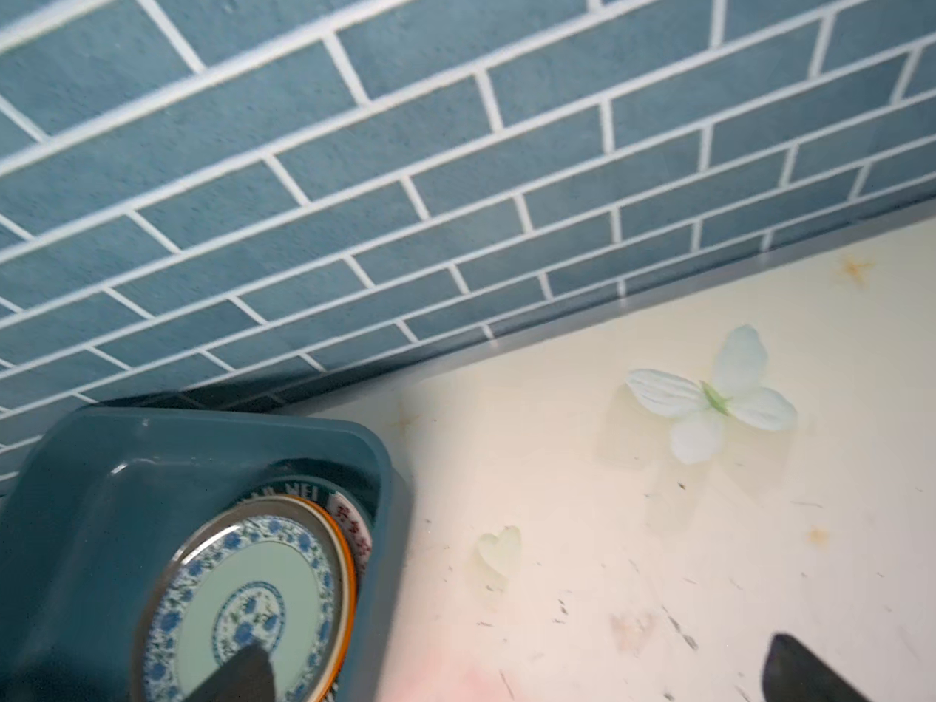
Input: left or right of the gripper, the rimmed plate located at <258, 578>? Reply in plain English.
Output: Confirmed: left.
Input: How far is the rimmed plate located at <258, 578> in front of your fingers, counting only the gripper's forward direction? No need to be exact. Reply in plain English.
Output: I'd say 20 centimetres.
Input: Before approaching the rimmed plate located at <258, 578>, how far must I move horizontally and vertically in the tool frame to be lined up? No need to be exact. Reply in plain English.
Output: It's 18 centimetres left and 19 centimetres down in the gripper's frame.
